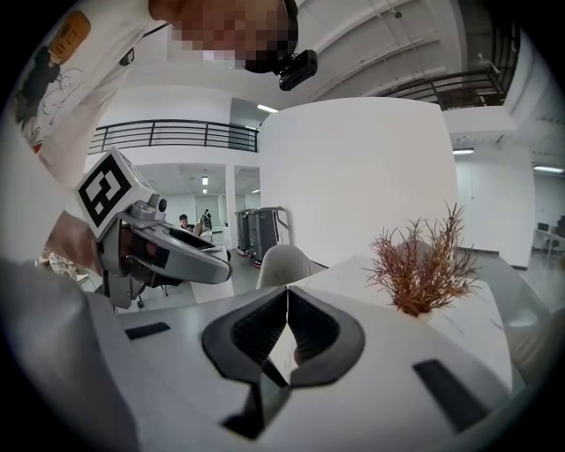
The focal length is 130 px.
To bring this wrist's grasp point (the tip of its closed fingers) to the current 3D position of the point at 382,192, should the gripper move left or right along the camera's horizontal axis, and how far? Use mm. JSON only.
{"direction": "right", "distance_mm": 1051}

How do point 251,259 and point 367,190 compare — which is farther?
point 251,259

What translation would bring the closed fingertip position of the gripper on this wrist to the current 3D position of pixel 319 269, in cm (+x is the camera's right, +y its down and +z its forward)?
(23.7, 26.9, 76.6)

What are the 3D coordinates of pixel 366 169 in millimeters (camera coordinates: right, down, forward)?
(944, -625, 1355)

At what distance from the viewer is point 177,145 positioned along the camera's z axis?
8.937ft

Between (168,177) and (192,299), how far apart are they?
4.363 m

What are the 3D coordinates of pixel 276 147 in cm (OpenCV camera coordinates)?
(-21.3, -180.4, 296.5)

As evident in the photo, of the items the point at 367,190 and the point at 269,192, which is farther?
the point at 269,192

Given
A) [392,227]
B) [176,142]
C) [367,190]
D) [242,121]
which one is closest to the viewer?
[392,227]

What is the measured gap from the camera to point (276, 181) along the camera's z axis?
3050 mm

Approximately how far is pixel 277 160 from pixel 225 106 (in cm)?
326.5

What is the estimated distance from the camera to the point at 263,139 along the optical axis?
11.728ft

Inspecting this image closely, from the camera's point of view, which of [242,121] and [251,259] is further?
[242,121]

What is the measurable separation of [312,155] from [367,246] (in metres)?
1.623

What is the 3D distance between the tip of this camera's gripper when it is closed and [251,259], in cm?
261.1

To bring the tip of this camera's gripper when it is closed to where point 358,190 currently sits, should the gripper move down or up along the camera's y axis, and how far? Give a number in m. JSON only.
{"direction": "up", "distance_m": 0.446}

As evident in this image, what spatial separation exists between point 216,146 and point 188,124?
4.120ft

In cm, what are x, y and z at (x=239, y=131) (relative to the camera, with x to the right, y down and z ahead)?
(-153.3, -303.4, 383.3)

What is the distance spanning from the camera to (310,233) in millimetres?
2258

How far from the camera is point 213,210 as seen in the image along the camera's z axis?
7692 mm

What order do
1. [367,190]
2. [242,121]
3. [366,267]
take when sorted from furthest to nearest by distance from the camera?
[242,121]
[367,190]
[366,267]

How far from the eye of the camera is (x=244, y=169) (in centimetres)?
422.0

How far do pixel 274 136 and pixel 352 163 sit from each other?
2406 mm

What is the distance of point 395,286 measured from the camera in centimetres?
21.6

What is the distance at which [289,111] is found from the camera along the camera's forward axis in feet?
7.983

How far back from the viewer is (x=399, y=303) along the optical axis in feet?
0.677

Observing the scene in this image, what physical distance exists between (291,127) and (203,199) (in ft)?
23.025
